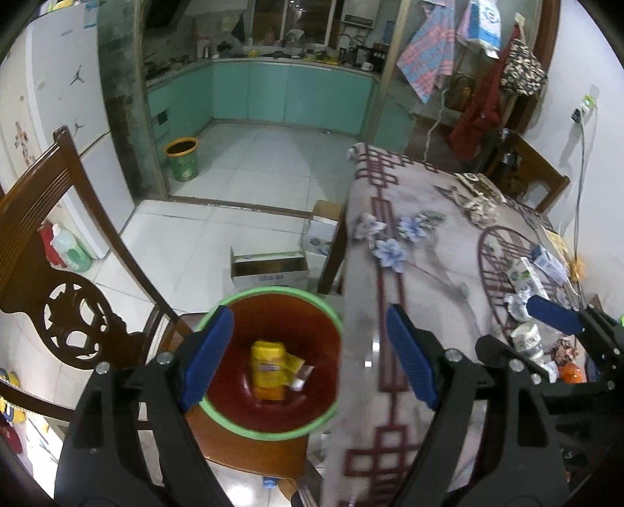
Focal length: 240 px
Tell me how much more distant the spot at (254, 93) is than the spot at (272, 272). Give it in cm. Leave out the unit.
102.6
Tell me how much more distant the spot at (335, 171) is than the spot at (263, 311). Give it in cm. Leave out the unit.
148.6
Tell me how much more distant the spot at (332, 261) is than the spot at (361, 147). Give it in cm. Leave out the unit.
34.8
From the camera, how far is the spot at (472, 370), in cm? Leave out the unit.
6.0
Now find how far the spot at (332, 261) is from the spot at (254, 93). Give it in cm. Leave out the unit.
209.4
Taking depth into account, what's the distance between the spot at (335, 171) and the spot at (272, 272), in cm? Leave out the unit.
116.7
